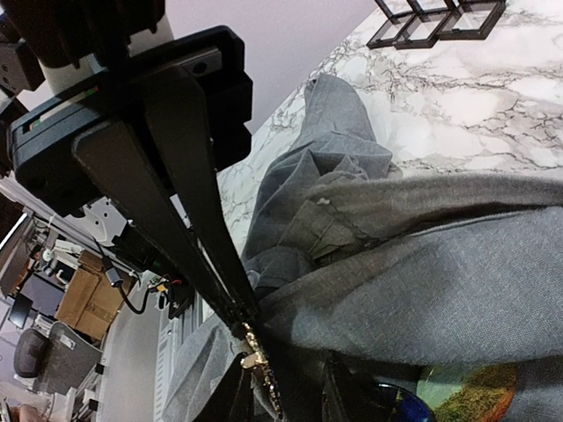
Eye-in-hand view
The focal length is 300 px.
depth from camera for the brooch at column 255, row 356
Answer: That's 80 mm.
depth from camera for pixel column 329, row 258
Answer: That's 136 mm.
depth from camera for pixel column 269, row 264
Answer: That's 126 mm.
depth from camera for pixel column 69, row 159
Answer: That's 83 mm.
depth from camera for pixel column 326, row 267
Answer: That's 104 mm.
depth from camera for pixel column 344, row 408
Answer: That's 62 mm.
